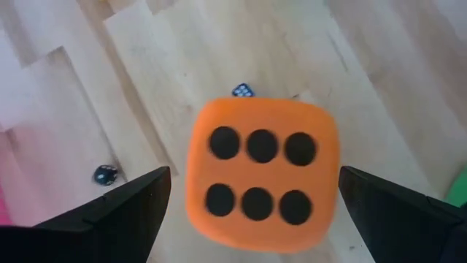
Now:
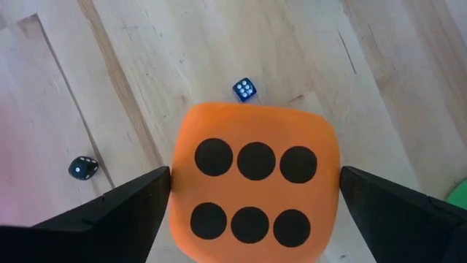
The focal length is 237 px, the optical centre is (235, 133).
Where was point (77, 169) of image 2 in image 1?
[100, 176]
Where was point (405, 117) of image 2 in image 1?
[401, 108]
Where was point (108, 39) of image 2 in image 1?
[121, 60]
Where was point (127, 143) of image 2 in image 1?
[141, 151]
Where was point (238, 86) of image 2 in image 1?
[237, 91]
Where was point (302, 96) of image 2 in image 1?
[298, 95]
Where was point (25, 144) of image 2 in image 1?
[56, 157]
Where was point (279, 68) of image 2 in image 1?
[273, 72]
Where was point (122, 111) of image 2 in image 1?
[135, 122]
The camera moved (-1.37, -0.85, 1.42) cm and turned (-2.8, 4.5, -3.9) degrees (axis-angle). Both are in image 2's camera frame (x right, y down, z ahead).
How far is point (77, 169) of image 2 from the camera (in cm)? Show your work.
In image 1: (100, 176)
Lens distortion: small
Corrected for the turn = (100, 176) rotated by (2.8, -4.5, 3.9) degrees = (73, 156)
Shift in y = 156 − 169 = -13 px
Pixels from centre = 156 − 133 = 23 px
Depth = (focal length × move down − pixels from centre × move ahead) / shift = (237 × (-0.85) − 23 × 1.42) / (-13) = (-201.45 − 32.66) / (-13) = -234.11 / (-13) = 18.0 cm
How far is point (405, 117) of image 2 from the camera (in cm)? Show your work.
In image 1: (401, 108)
Lens distortion: small
Corrected for the turn = (401, 108) rotated by (2.8, -4.5, 3.9) degrees = (377, 108)
Shift in x = 377 − 405 = -28 px
Pixels from centre = 377 − 235 = 142 px
Depth = (focal length × move right − pixels from centre × move ahead) / shift = (237 × (-1.37) − 142 × 1.42) / (-28) = (-324.69 − 201.64) / (-28) = -526.33 / (-28) = 18.8 cm
